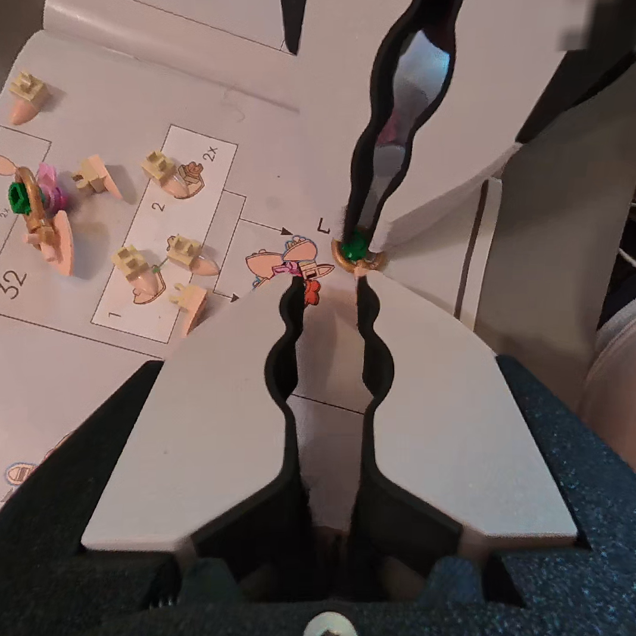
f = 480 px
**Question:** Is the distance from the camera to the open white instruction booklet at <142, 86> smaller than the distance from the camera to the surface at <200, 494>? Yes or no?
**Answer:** no

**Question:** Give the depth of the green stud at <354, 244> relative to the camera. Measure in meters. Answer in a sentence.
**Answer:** The range from the camera to the green stud at <354, 244> is 0.161 meters.

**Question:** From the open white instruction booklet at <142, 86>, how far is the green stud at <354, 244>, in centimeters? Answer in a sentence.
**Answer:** The vector from the open white instruction booklet at <142, 86> to the green stud at <354, 244> has a length of 9.5 centimeters.

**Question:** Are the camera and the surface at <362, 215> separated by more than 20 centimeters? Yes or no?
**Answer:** no

